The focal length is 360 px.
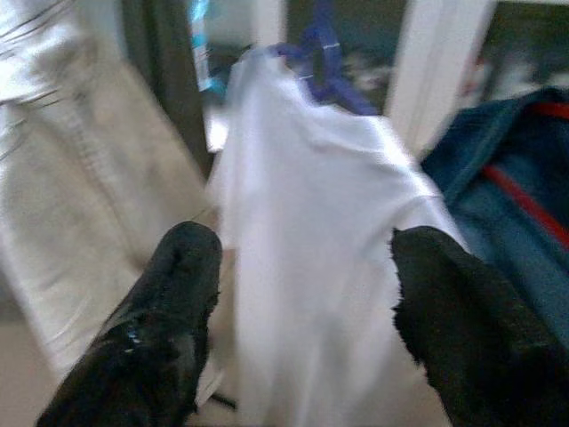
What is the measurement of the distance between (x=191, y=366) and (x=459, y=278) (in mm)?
55

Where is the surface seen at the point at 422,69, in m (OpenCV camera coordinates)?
(0.272, -0.274, 0.705)

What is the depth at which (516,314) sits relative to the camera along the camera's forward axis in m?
0.062

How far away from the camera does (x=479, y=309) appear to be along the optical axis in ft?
0.218

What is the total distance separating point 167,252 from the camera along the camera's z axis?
0.079 meters

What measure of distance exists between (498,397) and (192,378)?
0.054 metres

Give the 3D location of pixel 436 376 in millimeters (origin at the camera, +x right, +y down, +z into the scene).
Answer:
(33, 36, 77)

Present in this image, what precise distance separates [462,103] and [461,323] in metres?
0.785

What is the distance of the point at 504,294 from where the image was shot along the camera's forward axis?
66 millimetres

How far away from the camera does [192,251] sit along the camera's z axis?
0.260 ft

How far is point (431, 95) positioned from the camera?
724 millimetres

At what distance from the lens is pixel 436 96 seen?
0.721m

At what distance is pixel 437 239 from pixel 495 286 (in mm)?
18

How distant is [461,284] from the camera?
0.234 ft

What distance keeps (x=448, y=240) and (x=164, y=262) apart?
63 millimetres

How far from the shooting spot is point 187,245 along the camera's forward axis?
81mm

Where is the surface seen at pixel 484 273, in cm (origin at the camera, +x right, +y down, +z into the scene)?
(4.0, 1.3, 7.1)
